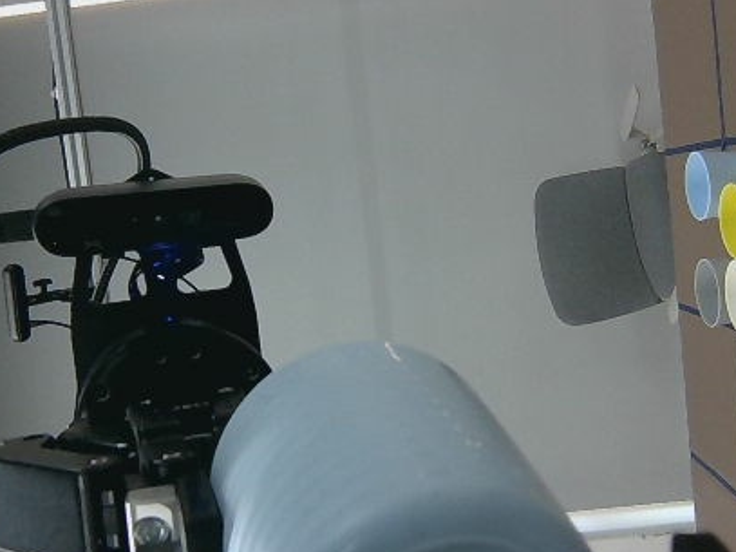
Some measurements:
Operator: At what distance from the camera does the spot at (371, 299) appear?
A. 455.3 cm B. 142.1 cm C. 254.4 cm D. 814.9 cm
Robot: C. 254.4 cm
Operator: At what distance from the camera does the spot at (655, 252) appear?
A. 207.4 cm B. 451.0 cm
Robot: A. 207.4 cm
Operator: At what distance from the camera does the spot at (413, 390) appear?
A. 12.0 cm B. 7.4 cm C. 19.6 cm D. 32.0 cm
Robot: C. 19.6 cm
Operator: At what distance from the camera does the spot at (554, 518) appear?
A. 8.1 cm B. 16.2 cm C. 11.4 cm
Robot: B. 16.2 cm
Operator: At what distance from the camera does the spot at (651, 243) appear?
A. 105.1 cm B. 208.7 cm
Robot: B. 208.7 cm
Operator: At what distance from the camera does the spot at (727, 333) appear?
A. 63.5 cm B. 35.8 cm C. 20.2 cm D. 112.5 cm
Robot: D. 112.5 cm
